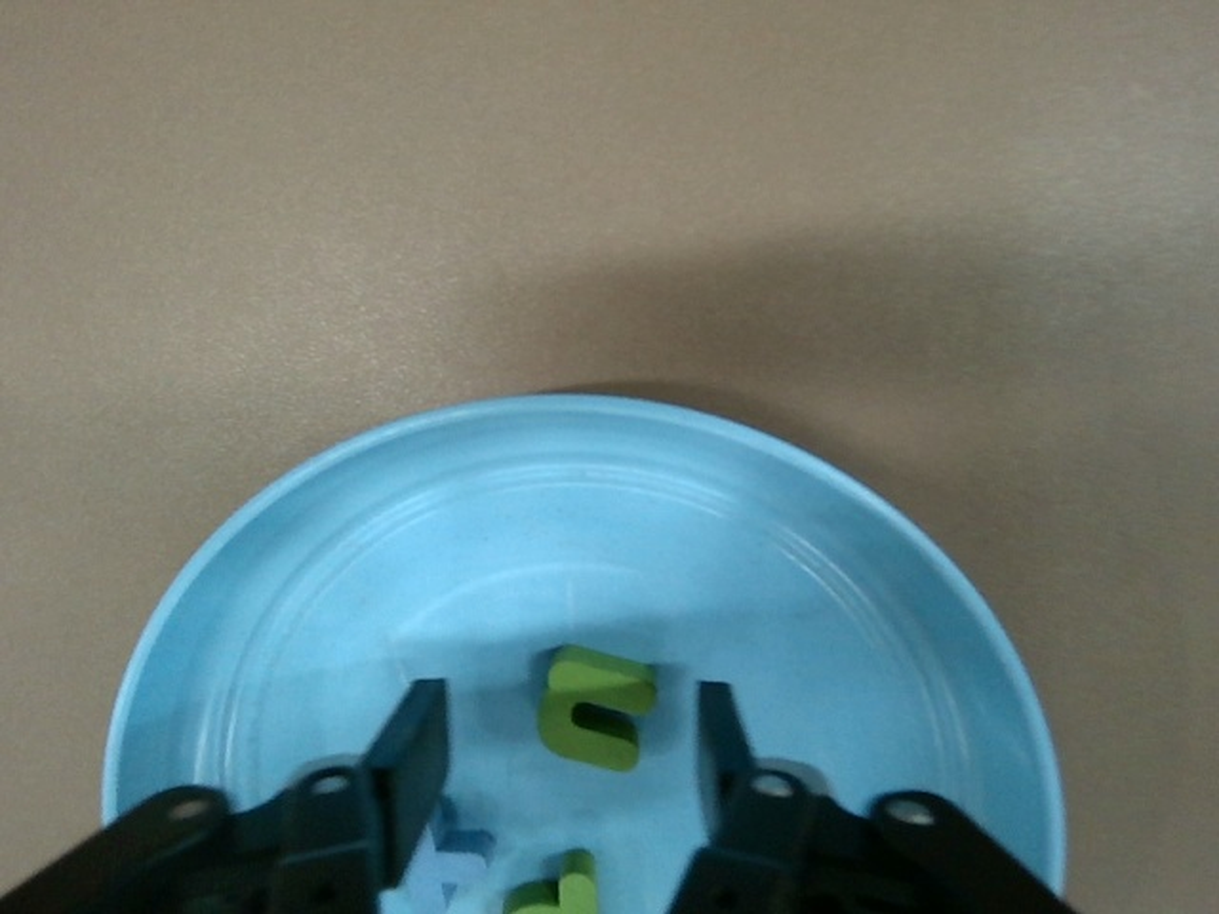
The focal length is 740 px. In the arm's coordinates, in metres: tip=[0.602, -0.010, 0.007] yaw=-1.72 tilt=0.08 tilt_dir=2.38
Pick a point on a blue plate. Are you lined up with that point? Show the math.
Blue plate: pixel (463, 541)
Going straight down, the gripper lands at: (569, 744)
Error right in the picture ≈ -0.023 m
Error up in the picture ≈ 0.045 m
Picture right, in the arm's axes = (cos(yaw), sin(yaw)) = (cos(-1.72), sin(-1.72)) = (-0.149, -0.989)
Picture up, in the arm's axes = (-sin(yaw), cos(yaw)) = (0.989, -0.149)
Move = error right × picture right + error up × picture up = -0.023 × (-0.149, -0.989) + 0.045 × (0.989, -0.149) = (0.048, 0.016) m
Target = tip + move = (0.602, -0.010) + (0.048, 0.016) = (0.650, 0.006) m
Length of the move = √(0.048² + 0.016²) = 0.051 m
Lined up (within 0.02 m)? 0.051 ≥ 0.02, so no
